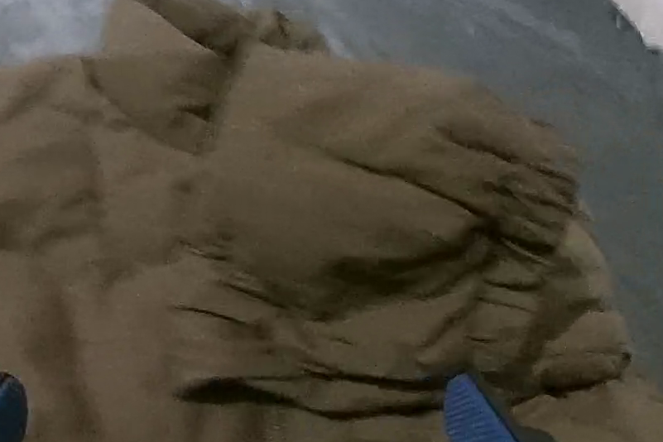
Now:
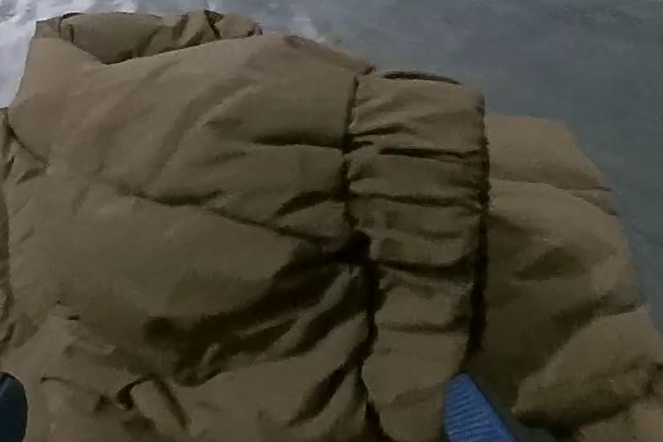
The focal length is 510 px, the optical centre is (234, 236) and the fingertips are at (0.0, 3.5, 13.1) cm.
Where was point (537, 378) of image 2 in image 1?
[552, 344]
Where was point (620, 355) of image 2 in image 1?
[603, 340]
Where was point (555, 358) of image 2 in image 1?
[565, 332]
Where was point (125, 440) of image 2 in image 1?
[264, 364]
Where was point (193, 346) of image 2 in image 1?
[346, 286]
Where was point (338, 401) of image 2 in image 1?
[449, 336]
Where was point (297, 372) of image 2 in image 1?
[432, 310]
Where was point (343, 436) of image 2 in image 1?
[449, 363]
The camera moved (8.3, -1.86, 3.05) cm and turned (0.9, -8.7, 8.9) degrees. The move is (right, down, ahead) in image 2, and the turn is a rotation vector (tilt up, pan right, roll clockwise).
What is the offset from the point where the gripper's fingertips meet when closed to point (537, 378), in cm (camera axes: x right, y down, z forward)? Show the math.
Same point in image 1: (552, 344)
Lens distortion: too large to triangulate
Estimated depth ≈ 15.9 cm
Right of the camera ≈ 11.2 cm
Down from the camera ≈ 5.2 cm
From the fingertips = (right, down, depth) - fingertips = (11.2, 5.2, 15.9) - (0.0, 3.5, 13.1) = (11.2, 1.7, 2.8) cm
Between the fingers? no
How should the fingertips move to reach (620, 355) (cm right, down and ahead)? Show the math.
Same point in image 1: (603, 340)
Lens distortion: too large to triangulate
Estimated depth ≈ 15.3 cm
Right of the camera ≈ 15.1 cm
Down from the camera ≈ 4.6 cm
From the fingertips = (right, down, depth) - fingertips = (15.1, 4.6, 15.3) - (0.0, 3.5, 13.1) = (15.1, 1.1, 2.2) cm
Between the fingers? no
